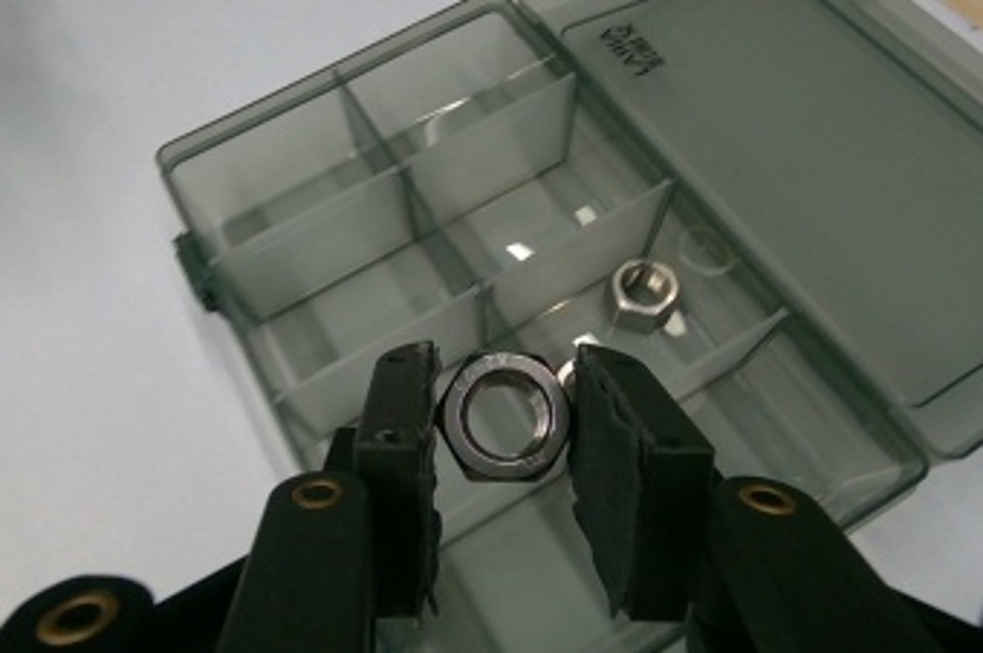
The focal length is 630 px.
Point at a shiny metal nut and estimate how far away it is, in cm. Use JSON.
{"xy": [643, 278], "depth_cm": 20.7}
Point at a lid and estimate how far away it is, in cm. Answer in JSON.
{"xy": [874, 186], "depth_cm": 21.6}
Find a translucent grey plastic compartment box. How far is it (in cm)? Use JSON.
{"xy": [556, 137], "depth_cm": 21.9}
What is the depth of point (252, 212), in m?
0.238
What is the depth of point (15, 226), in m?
0.253
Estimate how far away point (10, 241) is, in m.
0.251
